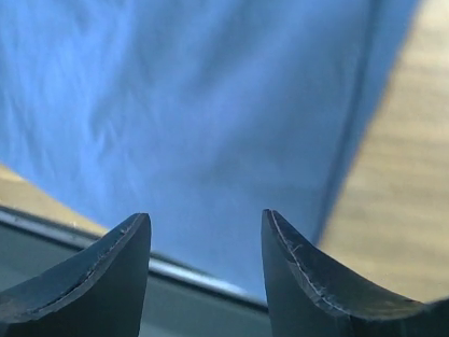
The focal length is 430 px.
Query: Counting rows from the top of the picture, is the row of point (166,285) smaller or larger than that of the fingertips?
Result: Larger
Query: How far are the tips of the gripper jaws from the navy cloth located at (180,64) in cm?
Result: Approx. 10.5 centimetres
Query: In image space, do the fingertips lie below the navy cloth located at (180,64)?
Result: Yes
